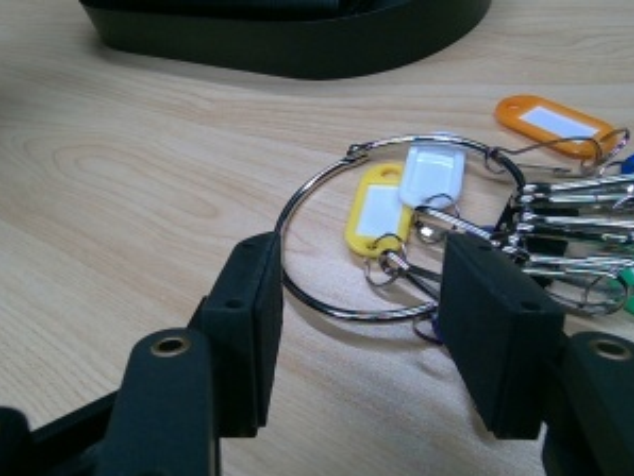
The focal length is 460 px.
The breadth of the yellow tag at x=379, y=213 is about 2.2 centimetres.
